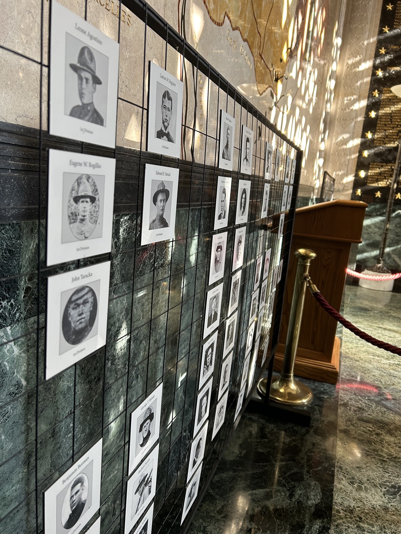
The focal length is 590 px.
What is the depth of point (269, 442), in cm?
341.9
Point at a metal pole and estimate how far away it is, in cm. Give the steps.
Position in the image: (286, 376)
Endpoints: (288, 403), (303, 248)
Size in pixels = sqrt((303 - 288)^2 + (403 - 248)^2) = 156 px
Physical size ≈ 102.9 cm
Distance from the camera = focal length * physical size / size in pixels = 590 * 102.9 / 156 = 389.2 cm
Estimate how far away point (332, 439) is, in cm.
351.4
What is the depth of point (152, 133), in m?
1.19
